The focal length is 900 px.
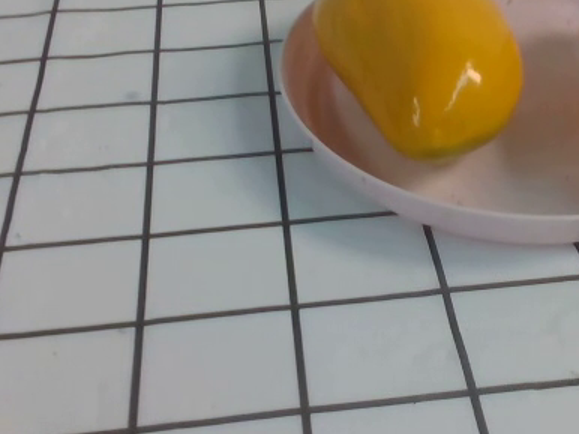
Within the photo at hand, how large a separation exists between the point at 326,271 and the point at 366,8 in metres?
0.095

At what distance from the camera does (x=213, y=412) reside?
0.854 feet

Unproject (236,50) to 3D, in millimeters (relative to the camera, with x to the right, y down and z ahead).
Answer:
(-23, -73, 400)

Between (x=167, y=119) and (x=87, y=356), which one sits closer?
(x=87, y=356)

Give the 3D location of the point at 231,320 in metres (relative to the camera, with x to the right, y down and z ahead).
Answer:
(-0.018, 0.032, 0.285)

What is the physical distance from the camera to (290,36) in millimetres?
366

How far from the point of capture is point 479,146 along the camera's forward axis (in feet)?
1.010

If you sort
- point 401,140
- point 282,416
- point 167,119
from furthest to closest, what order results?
point 167,119, point 401,140, point 282,416

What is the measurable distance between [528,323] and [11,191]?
0.191 meters

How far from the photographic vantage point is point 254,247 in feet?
1.012

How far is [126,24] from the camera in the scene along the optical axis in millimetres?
422

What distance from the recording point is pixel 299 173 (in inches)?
13.19

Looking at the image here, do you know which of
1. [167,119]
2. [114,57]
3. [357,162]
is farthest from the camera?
[114,57]

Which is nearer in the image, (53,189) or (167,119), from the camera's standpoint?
(53,189)

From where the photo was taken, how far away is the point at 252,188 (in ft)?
1.085

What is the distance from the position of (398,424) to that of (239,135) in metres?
0.145

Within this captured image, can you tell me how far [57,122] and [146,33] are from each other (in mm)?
70

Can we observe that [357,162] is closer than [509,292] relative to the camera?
No

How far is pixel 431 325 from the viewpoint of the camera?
0.909ft

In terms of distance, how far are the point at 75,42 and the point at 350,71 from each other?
15.1cm

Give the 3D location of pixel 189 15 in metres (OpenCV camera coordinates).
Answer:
(-0.046, -0.094, 0.425)

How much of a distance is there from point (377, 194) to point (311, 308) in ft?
0.153

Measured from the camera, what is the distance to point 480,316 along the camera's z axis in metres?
0.278
